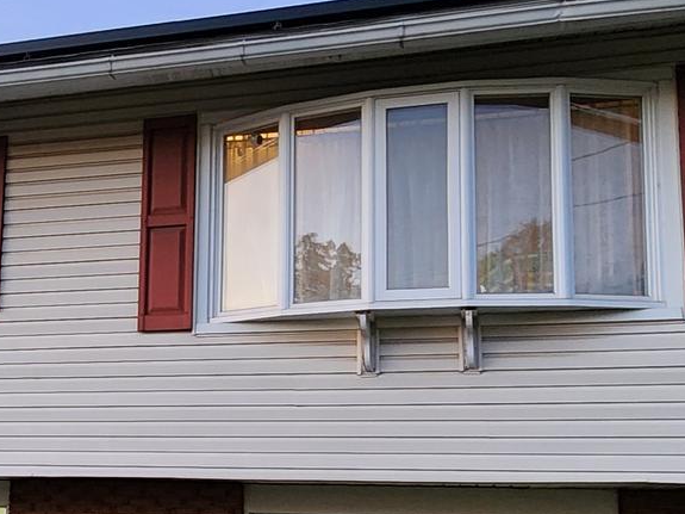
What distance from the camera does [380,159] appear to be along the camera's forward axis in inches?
263

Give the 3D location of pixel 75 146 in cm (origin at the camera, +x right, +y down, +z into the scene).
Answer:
(-196, -81, 746)

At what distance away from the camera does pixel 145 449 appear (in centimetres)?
671

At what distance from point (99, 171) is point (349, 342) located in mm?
2241

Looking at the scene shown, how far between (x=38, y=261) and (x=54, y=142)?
0.90 metres

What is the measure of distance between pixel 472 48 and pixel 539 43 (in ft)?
1.35

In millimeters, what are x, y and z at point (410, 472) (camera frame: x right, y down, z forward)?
(389, 1333, 6454)

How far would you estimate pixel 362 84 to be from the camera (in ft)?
23.2

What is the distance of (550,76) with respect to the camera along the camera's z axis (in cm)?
681

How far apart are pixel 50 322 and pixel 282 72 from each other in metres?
2.34

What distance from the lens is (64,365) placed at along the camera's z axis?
22.9 ft

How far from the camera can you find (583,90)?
6.77 meters

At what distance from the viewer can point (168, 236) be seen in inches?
279

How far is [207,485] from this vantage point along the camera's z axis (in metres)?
7.33

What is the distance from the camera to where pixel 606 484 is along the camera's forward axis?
6.43 m

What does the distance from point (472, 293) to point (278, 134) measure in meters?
1.73

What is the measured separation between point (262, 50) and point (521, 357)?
247cm

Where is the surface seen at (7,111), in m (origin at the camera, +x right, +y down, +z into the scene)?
(-2.50, -1.08, 7.56)
